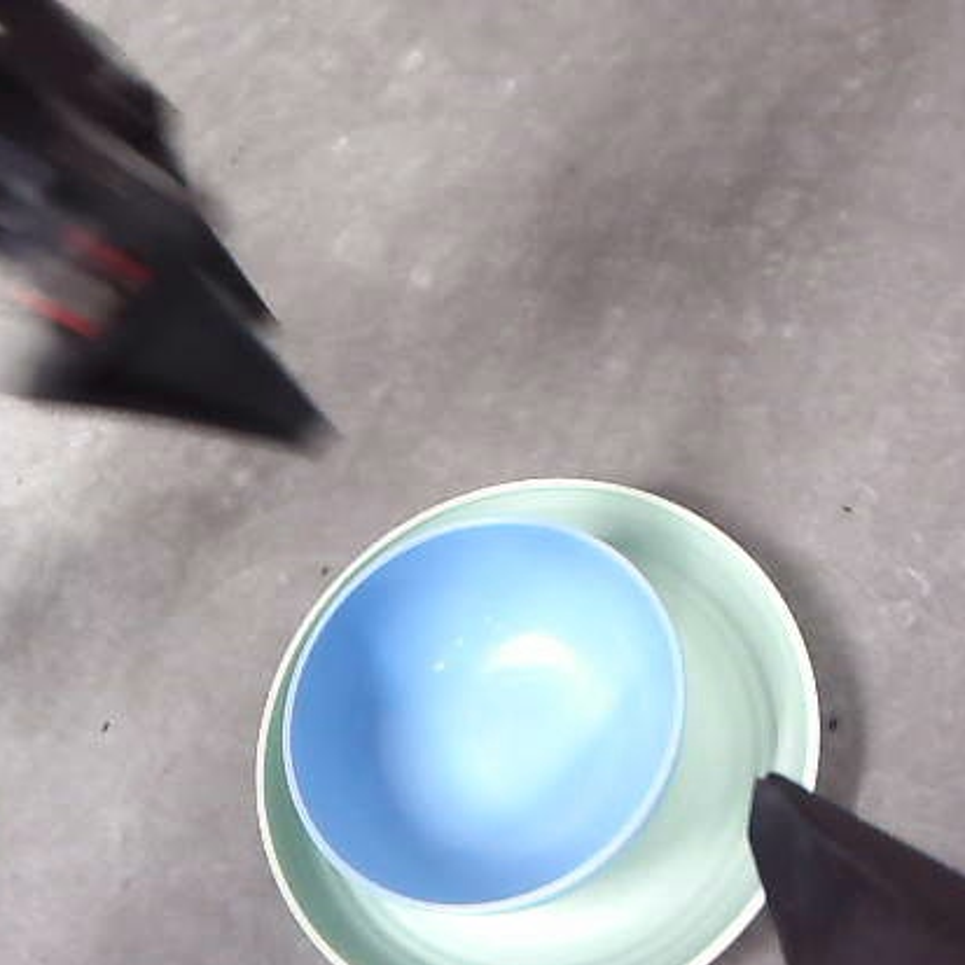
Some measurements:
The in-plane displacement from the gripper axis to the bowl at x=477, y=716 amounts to 2 inches to the right and 5 inches down.
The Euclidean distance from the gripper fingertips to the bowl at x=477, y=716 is 11 inches.
